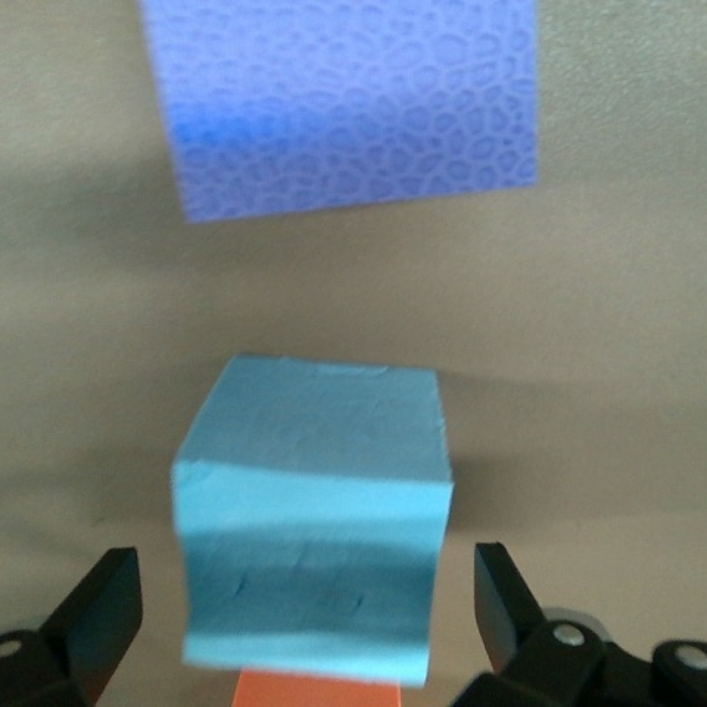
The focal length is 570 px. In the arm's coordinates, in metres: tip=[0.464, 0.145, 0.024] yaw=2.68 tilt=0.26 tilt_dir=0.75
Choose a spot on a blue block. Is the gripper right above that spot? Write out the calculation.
Blue block: at (311, 472)
Going straight down, the gripper lands at: (309, 563)
Gap right in the picture ≈ 0.006 m
Gap up in the picture ≈ 0.046 m
Picture right, in the arm's axes = (cos(yaw), sin(yaw)) = (cos(2.68), sin(2.68)) = (-0.895, 0.445)
Picture up, in the arm's axes = (-sin(yaw), cos(yaw)) = (-0.445, -0.895)
Move = gap right · picture right + gap up · picture up = 0.006 · (-0.895, 0.445) + 0.046 · (-0.445, -0.895) = (-0.026, -0.038) m
New position = tip + move = (0.464, 0.145) + (-0.026, -0.038) = (0.438, 0.107) m
Length of the move = √((-0.026)² + (-0.038)²) = 0.046 m
Lined up (within 0.02 m)? 0.046 ≥ 0.02, so no
